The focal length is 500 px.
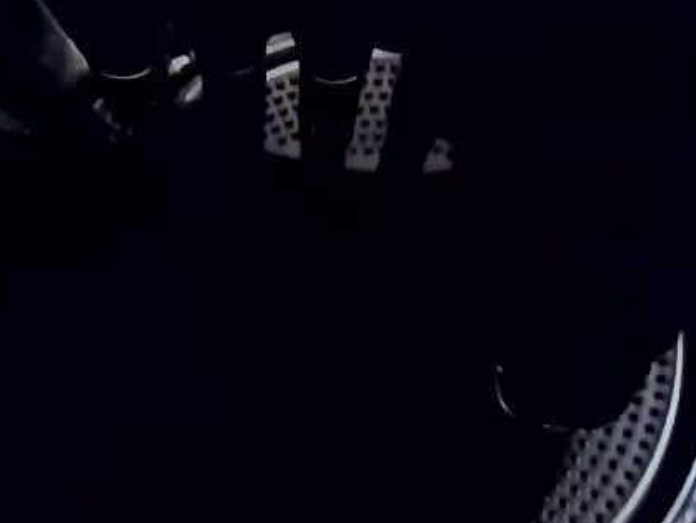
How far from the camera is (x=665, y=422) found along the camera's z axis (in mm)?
429

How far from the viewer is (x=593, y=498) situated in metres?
0.425

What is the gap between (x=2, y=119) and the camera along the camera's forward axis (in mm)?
162

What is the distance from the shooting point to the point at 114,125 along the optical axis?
0.156m

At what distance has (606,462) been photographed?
0.427m

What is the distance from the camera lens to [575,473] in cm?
42.9

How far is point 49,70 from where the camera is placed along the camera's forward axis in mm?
161

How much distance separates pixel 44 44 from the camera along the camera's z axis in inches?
6.46
